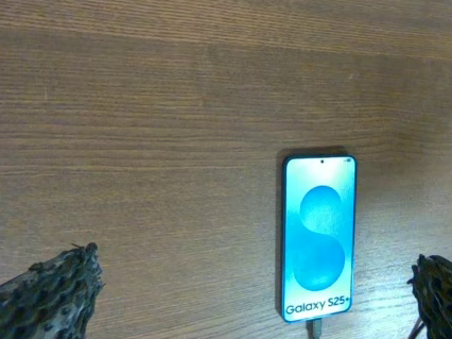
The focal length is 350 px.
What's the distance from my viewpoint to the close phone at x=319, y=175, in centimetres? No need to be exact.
32cm.

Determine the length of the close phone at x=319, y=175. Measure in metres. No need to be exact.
0.16m.

